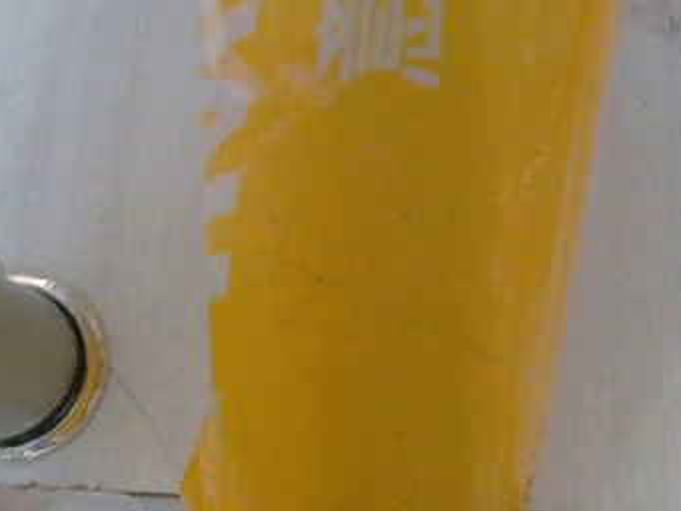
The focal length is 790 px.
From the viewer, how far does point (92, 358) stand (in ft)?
0.409

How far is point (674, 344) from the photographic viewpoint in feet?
0.413

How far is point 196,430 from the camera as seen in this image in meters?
0.125

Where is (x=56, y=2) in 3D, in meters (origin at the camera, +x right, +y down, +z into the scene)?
(-0.052, -0.046, 0.147)

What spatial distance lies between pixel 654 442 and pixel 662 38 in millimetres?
71

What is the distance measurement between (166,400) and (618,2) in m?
0.101

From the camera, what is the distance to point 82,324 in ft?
0.413

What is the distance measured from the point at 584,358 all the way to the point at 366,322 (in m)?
0.082

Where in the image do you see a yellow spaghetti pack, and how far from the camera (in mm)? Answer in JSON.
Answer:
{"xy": [406, 222], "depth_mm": 56}

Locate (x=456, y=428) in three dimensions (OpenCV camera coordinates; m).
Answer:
(0.008, 0.012, 0.054)

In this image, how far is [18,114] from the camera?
0.141m

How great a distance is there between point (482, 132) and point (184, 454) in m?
0.085

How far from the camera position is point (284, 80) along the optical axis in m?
0.058

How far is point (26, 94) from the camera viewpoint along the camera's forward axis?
14.2cm

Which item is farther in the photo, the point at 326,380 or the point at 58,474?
the point at 58,474

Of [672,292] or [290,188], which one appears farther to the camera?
[672,292]

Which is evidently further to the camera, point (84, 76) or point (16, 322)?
point (84, 76)

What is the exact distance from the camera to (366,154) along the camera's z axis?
0.056 m
